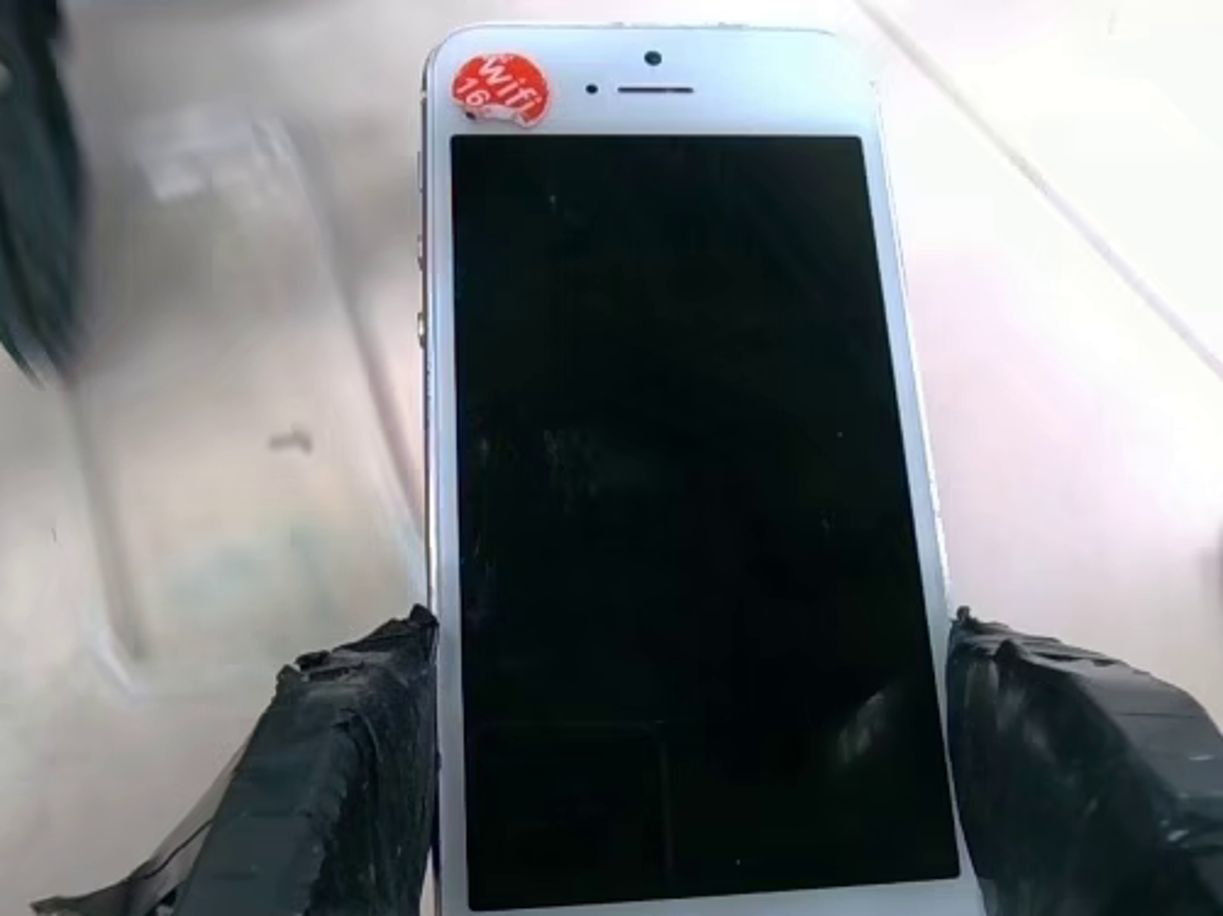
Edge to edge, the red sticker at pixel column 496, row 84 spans 11 mm.
